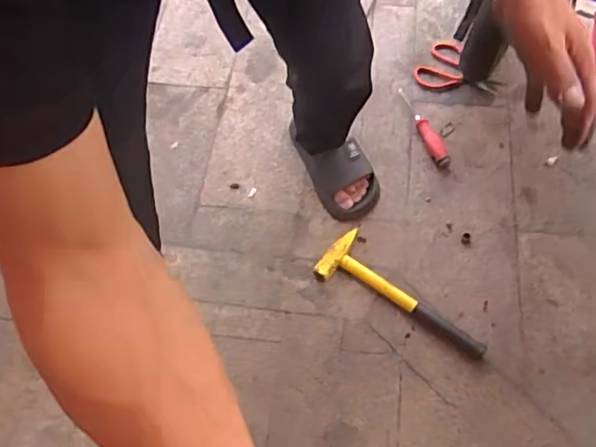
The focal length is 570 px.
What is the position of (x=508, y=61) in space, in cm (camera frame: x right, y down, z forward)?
(43.8, -33.9, 117.3)

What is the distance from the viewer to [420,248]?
101.3 centimetres

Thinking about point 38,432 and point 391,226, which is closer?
point 38,432

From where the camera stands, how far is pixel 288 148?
44.98 inches

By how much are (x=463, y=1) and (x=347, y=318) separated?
79.7 centimetres

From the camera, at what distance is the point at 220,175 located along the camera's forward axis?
3.664 feet

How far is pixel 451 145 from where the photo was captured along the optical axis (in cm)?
109.6

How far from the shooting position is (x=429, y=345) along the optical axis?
36.43 inches

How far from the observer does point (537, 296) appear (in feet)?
3.13

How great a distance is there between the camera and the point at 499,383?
0.90m

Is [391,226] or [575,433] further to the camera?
[391,226]

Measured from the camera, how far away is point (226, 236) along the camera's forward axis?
1.04 m

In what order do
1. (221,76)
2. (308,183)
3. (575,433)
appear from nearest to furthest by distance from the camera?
1. (575,433)
2. (308,183)
3. (221,76)

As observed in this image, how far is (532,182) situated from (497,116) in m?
0.17

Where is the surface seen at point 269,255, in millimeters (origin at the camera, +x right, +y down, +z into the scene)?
(-51, 58, 1027)

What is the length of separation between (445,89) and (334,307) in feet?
1.73

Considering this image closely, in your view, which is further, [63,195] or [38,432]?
[38,432]

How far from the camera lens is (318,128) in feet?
3.06

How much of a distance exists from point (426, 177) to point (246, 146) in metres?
0.36

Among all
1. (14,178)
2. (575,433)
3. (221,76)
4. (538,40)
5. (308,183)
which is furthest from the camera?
(221,76)

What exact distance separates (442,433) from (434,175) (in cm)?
46.8

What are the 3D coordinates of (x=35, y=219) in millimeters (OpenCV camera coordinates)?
(-122, -2, 273)

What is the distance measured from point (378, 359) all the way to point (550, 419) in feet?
0.91
